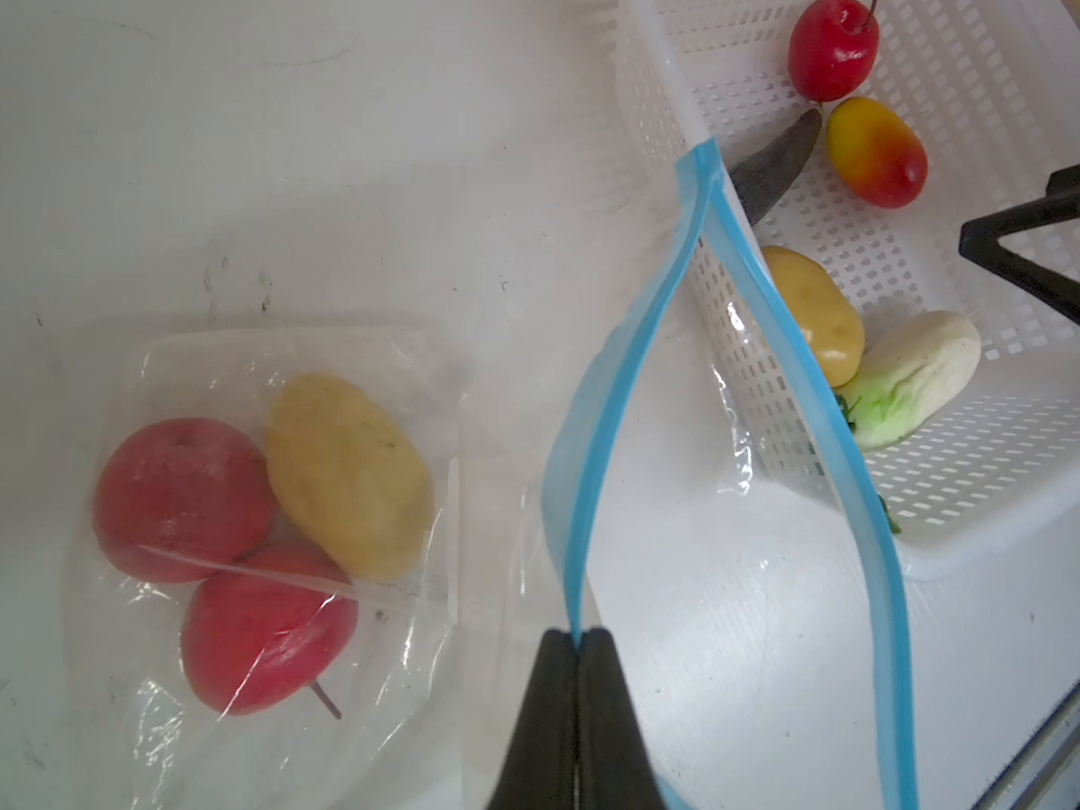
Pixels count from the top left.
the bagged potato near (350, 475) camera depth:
216 mm
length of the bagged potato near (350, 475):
93 mm
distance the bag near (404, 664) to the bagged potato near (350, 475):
98 mm
